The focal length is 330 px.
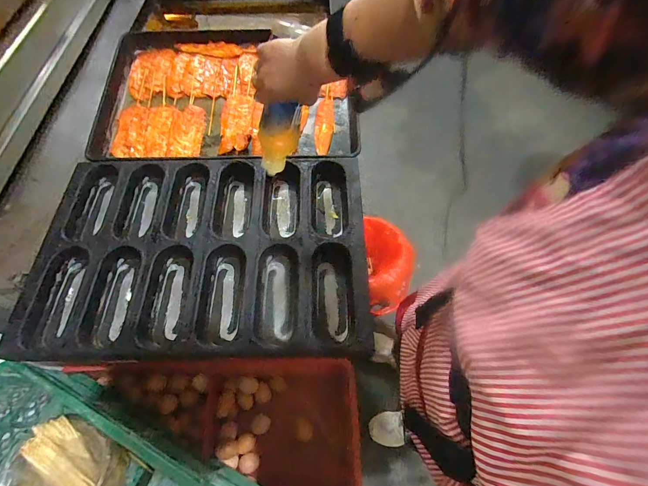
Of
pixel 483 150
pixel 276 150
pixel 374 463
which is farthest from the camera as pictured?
pixel 483 150

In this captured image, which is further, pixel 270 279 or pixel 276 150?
pixel 270 279

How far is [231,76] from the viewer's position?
2.737 feet

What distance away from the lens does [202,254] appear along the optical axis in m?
0.583

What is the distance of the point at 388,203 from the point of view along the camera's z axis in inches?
64.76

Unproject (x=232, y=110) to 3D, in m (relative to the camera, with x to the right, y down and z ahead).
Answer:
(-0.223, -0.323, 0.784)

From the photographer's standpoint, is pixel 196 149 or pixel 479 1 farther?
pixel 196 149

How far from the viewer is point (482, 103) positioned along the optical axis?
5.243ft

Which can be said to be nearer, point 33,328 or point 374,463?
point 33,328

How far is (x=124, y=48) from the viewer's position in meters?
0.830

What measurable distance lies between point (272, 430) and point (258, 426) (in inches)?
1.50

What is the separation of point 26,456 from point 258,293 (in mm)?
461

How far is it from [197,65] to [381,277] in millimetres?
827

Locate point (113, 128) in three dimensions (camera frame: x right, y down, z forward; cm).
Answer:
(-49.7, -27.1, 75.7)

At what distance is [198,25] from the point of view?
1.124 meters

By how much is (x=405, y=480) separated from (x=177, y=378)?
0.786 m

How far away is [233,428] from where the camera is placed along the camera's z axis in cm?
77.5

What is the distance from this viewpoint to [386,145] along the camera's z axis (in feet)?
5.848

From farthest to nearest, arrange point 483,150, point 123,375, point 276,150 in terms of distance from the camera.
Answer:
point 483,150 > point 123,375 > point 276,150

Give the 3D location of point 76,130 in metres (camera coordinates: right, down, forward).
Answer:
(-0.682, -0.308, 0.878)

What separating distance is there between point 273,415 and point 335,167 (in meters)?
0.612

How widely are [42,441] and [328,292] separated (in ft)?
1.779

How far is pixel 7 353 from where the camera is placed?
517mm
